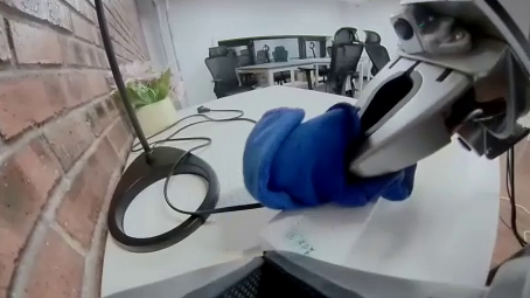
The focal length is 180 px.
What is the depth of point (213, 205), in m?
0.181
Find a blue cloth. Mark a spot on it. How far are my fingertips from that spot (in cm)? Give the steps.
Where the fingertips would meet: pixel (273, 248), depth ~ 11.0 cm
Blue cloth: pixel (295, 163), depth ~ 10.4 cm
Forward = object depth - fingertip depth = 10.4 - 11.0 = -0.6 cm
Right of the fingertips ~ 1.3 cm
Down from the fingertips ~ -5.6 cm
Distance = sqrt(forward**2 + right**2 + down**2) = sqrt((-0.6)**2 + 1.3**2 + (-5.6)**2) = 5.8 cm
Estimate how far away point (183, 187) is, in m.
0.218
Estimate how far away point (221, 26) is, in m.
2.945
